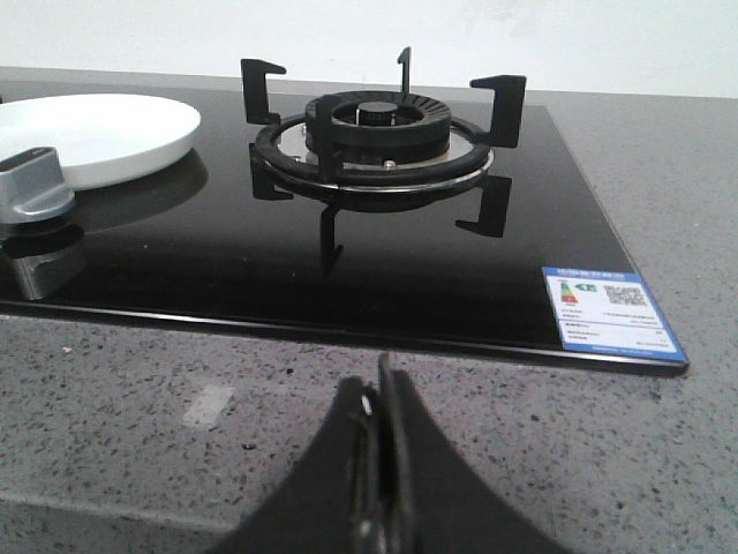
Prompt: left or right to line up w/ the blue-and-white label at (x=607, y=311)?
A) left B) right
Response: B) right

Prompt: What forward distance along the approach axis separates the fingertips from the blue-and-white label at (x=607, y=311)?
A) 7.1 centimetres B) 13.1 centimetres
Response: B) 13.1 centimetres

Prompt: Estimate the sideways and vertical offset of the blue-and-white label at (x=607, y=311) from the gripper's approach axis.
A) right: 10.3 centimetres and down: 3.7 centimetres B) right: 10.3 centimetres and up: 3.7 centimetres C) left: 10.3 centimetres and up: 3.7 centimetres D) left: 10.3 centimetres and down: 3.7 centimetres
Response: A) right: 10.3 centimetres and down: 3.7 centimetres

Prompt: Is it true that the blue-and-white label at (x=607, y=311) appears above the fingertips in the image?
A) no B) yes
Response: B) yes

